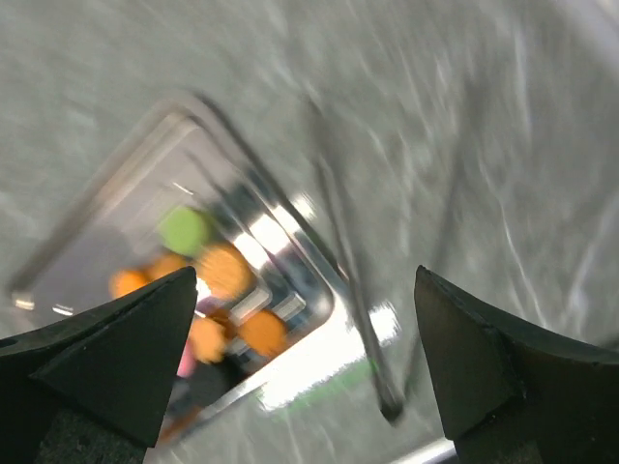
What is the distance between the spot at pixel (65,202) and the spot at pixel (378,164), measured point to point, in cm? 32.6 cm.
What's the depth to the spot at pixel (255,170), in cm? 32.7 cm.
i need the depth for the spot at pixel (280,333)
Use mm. 340 mm.
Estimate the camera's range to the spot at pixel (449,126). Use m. 0.289 m.
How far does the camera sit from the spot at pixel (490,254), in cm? 29.3 cm.
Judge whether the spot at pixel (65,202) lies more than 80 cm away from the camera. No.
